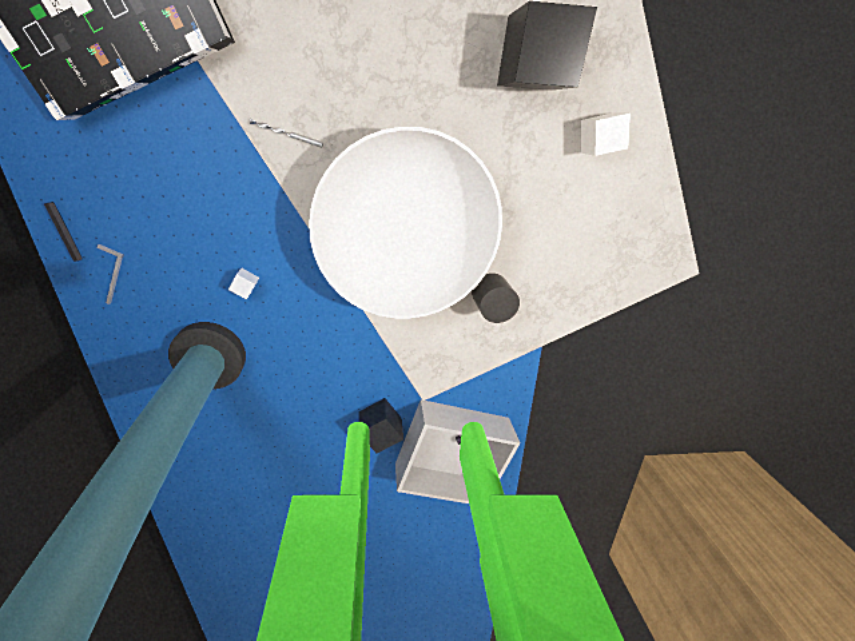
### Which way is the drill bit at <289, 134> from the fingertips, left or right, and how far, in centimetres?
10.6 cm left

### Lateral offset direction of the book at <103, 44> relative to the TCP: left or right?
left

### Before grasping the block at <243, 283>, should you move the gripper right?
no

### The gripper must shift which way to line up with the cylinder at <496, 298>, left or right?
right

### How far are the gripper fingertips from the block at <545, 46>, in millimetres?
354 mm

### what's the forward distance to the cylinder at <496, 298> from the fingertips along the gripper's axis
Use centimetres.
31.1 cm

